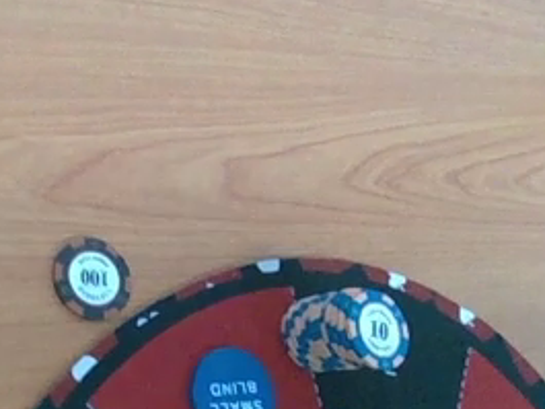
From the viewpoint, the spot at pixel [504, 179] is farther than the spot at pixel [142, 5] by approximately 15.4 centimetres.
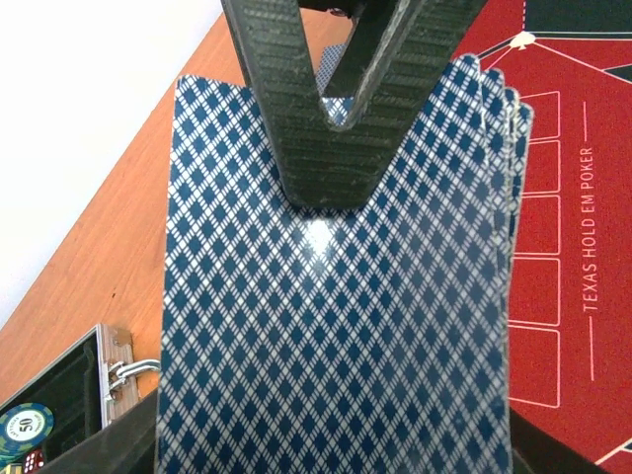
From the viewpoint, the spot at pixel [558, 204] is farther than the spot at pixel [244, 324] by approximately 14.5 centimetres.
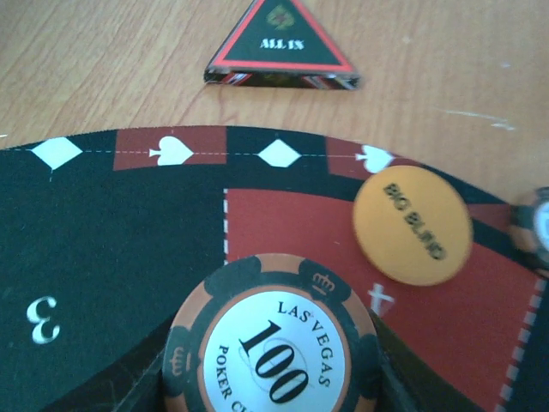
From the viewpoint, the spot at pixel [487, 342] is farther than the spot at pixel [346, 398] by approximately 6.0 centimetres.
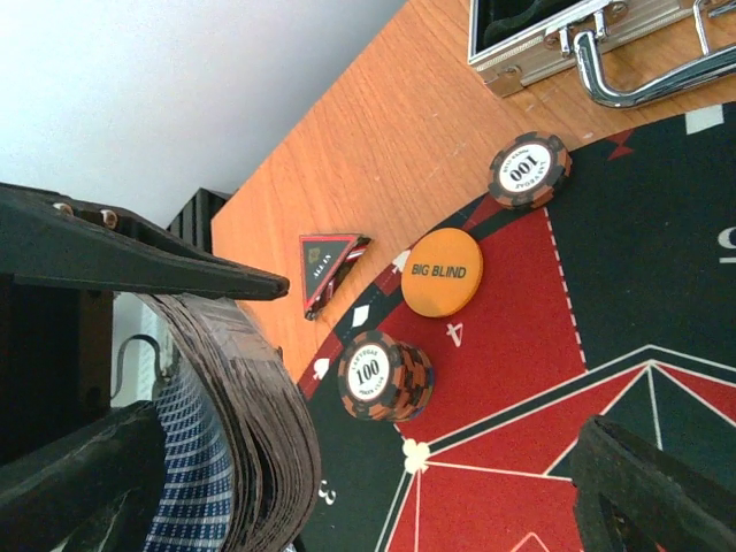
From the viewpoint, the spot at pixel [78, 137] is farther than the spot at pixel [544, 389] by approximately 25.7 centimetres.
